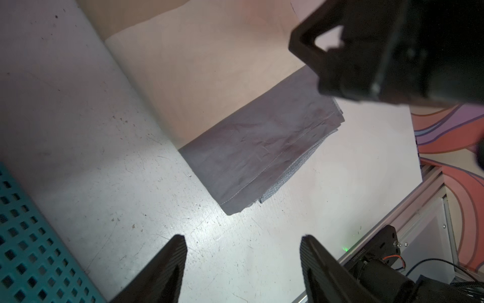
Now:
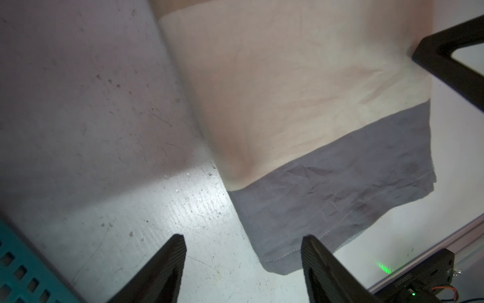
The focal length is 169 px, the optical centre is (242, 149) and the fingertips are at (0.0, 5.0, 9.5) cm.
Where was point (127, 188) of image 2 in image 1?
[130, 190]
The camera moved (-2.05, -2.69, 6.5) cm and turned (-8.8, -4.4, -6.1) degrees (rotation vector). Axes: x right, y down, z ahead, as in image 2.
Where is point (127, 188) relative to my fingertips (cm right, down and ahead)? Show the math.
Same point in image 1: (130, 190)
Lens distortion: small
Without the rotation = (130, 190) rotated by (8.8, 4.4, 6.1) degrees = (148, 152)
Shift in y = 152 - 188 = -36 px
Pixels from centre = 152 - 149 = 3 px
Depth = (focal length * move down - pixels from centre * move ahead) / shift = (169 * (-2.69) - 3 * 6.5) / (-36) = (-454.61 - 19.5) / (-36) = -474.11 / (-36) = 13.2 cm
Right of the camera = (x - centre x) * depth / focal length = (127 - 242) * 13.2 / 169 = -9.0 cm
Down from the camera = (y - centre y) * depth / focal length = (188 - 149) * 13.2 / 169 = 3.0 cm
From the fingertips = (right, down, depth) - fingertips = (-9.0, 3.0, 13.2) - (0.0, 5.0, 9.5) = (-9.0, -2.0, 3.7) cm
If I closed now, would that point be between the fingertips? no
